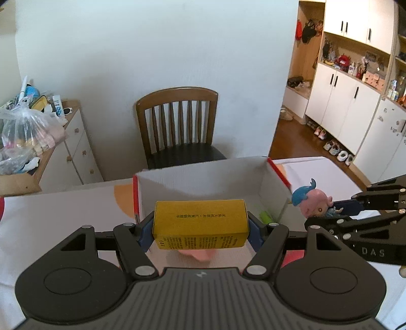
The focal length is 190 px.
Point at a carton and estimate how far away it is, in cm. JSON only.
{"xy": [200, 223], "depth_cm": 12.3}
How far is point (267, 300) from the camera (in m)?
0.045
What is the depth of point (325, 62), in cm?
176.8
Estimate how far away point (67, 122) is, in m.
0.666
